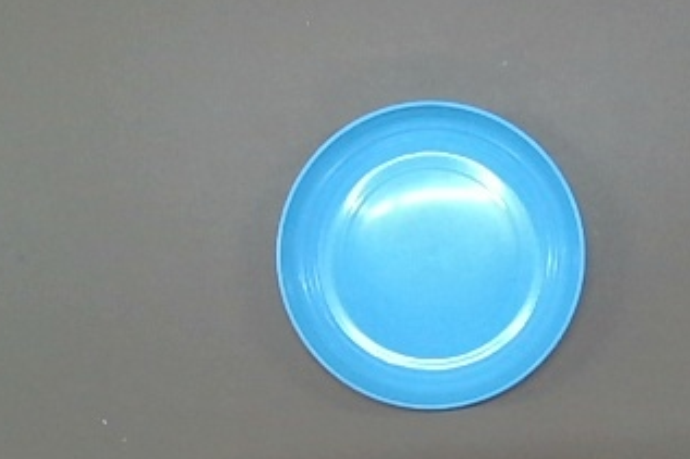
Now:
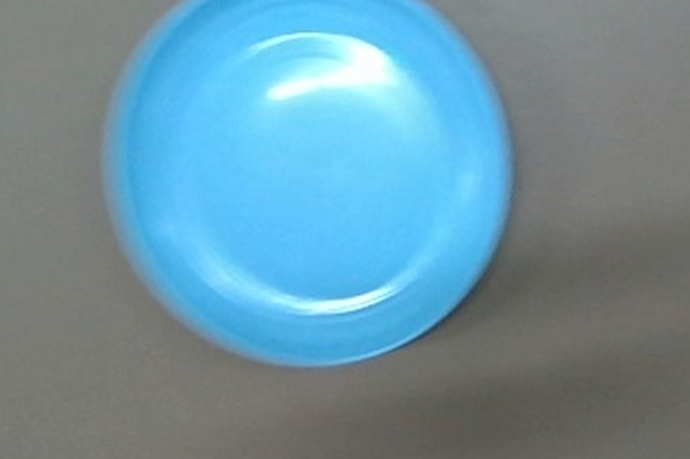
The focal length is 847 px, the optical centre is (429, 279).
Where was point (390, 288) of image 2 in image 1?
[476, 355]
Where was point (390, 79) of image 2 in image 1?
[499, 194]
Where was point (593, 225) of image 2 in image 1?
[639, 325]
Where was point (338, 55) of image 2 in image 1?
[461, 171]
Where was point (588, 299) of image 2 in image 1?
[630, 383]
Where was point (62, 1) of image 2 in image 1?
[255, 104]
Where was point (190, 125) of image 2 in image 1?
[341, 208]
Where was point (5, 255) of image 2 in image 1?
[167, 291]
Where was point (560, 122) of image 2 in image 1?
[622, 244]
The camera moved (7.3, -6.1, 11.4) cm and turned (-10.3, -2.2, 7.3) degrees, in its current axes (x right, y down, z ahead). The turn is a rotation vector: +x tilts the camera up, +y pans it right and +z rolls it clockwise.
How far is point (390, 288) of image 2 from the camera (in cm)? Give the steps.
In image 1: (476, 355)
Lens distortion: small
Without the rotation = (476, 355) rotated by (10.3, 2.2, -7.3) degrees = (508, 194)
Parallax in x = 508 - 390 = 118 px
Pixels from centre = 508 - 429 = 79 px
Depth = (focal length * move right - pixels from centre * move ahead) / parallax = (847 * 7.3 - 79 * 11.4) / 118 = (6183.1 - 900.6) / 118 = 5282.5 / 118 = 44.8 cm
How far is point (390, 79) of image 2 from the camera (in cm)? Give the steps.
In image 1: (499, 194)
Lens distortion: small
Without the rotation = (499, 194) rotated by (10.3, 2.2, -7.3) degrees = (513, 25)
Parallax in x = 513 - 390 = 123 px
Pixels from centre = 513 - 429 = 84 px
Depth = (focal length * move right - pixels from centre * move ahead) / parallax = (847 * 7.3 - 84 * 11.4) / 123 = (6183.1 - 957.6) / 123 = 5225.5 / 123 = 42.5 cm
